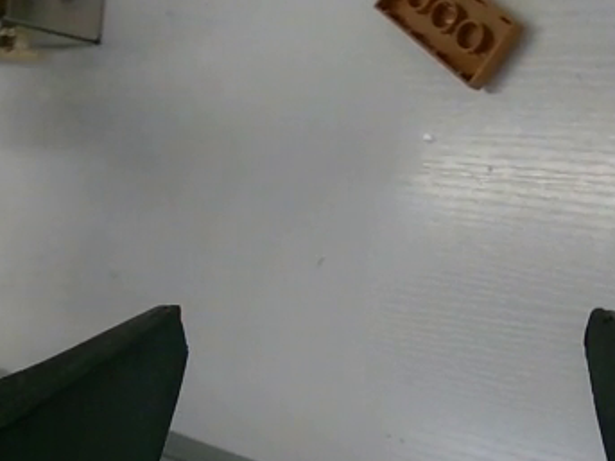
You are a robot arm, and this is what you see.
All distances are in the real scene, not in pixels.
As the crow flies, the spot at (147, 17) to the spot at (547, 239) is 0.280m.
Between the spot at (562, 271) and the spot at (74, 243), the greater distance from the camera belongs to the spot at (74, 243).
Between the spot at (547, 239) and the spot at (255, 22), the object deeper in the scene is the spot at (255, 22).
Comparing the spot at (147, 17) with the spot at (312, 313), the object at greater depth is the spot at (147, 17).
The camera's distance to the spot at (389, 379) comes out to 0.318m.
The spot at (255, 22) and the spot at (389, 379) are 0.195m apart.
